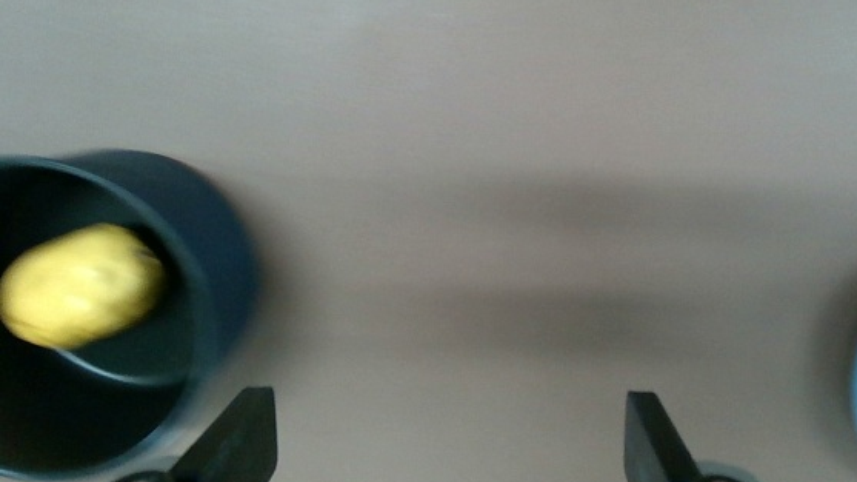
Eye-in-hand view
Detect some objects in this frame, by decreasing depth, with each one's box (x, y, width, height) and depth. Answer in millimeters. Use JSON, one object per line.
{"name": "dark blue cup", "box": [0, 149, 260, 330], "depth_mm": 354}
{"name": "yellow potato", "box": [0, 223, 165, 127], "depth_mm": 329}

